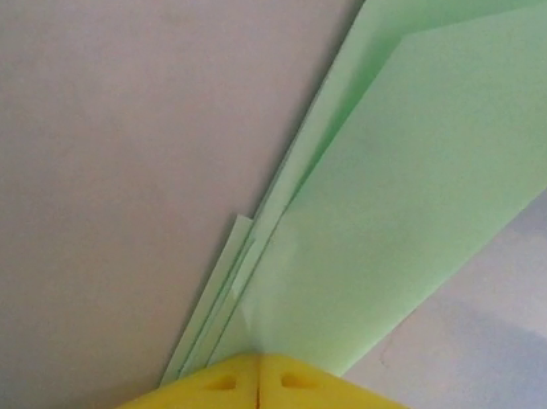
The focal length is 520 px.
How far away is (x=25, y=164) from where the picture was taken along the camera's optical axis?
62 millimetres

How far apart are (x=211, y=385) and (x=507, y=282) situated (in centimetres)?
10.7

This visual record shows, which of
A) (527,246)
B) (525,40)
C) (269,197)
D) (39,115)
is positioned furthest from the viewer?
(527,246)

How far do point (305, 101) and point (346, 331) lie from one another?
0.160 ft

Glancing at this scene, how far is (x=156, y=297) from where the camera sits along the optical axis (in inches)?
3.14

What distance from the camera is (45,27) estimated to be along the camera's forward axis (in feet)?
0.195

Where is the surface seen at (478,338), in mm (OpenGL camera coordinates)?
(58, -38, -151)

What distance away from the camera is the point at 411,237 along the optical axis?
0.114m

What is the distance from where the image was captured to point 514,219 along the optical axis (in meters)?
0.145

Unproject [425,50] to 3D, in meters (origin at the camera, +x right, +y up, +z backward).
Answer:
(0.029, 0.030, -0.101)

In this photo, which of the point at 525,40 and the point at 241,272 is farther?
the point at 525,40

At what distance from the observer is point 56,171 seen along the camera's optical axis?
0.065 metres

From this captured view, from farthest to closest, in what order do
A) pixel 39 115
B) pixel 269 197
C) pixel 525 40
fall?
pixel 525 40
pixel 269 197
pixel 39 115

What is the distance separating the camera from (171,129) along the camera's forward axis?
0.241 ft

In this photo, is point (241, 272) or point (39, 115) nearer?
point (39, 115)

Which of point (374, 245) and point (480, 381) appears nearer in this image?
point (374, 245)

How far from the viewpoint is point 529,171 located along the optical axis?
0.134 meters

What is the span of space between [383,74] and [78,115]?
5.6 cm

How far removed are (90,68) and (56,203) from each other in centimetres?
1.8

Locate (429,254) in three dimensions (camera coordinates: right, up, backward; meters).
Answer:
(0.035, -0.011, -0.120)

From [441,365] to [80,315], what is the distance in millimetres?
104

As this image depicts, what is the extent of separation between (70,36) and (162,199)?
0.026 m

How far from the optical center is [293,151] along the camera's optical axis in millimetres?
88
